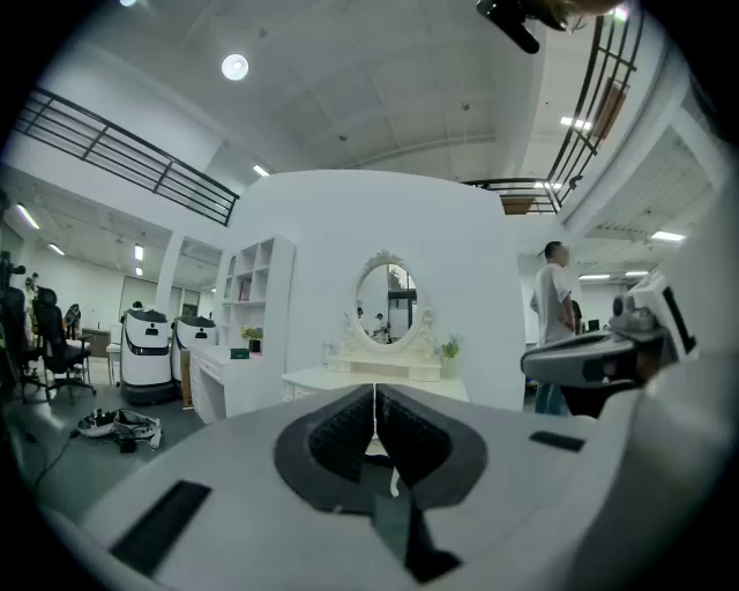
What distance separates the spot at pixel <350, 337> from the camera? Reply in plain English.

Its depth is about 1.23 m.

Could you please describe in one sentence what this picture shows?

The picture shows a wide-angle view from a robotic gripper inside a bright, white-walled indoor space with furniture, machines and a standing person.

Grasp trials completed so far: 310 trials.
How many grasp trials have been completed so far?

A total of 310 grasp trials have been completed so far.

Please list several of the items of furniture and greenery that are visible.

Shelving unit, dressing table, mirror, office chairs, plants.

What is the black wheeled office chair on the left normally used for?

Sitting at a desk.

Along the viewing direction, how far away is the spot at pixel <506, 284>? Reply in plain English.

0.93 m from the camera.

